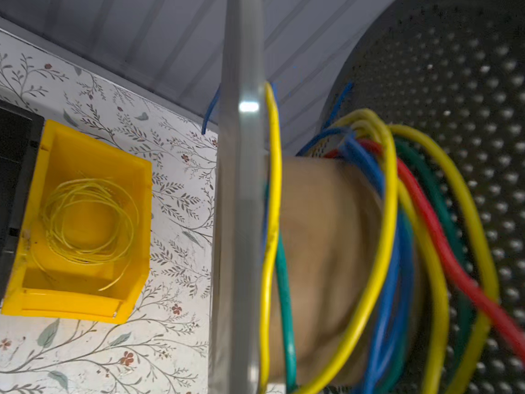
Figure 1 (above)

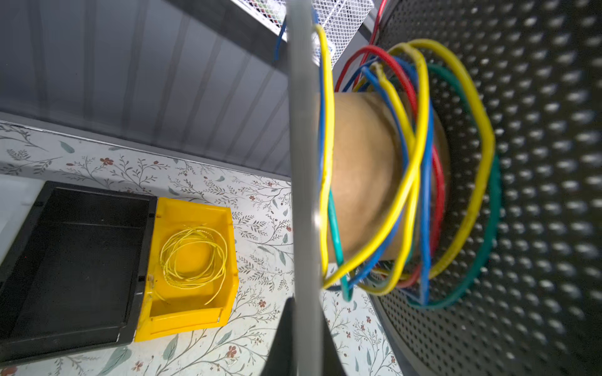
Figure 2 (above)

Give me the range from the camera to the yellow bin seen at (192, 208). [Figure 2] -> Approximately 369 millimeters.
